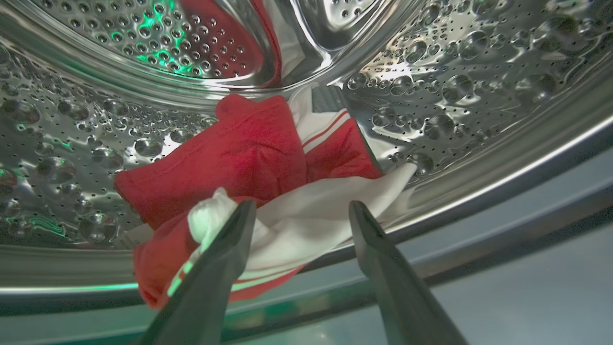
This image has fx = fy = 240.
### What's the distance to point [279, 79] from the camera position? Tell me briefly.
Maybe 31.4 centimeters.

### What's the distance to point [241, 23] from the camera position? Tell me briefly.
Maybe 26.2 centimeters.

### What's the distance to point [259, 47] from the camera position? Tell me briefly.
Maybe 28.6 centimeters.

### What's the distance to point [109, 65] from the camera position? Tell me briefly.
Maybe 24.6 centimeters.

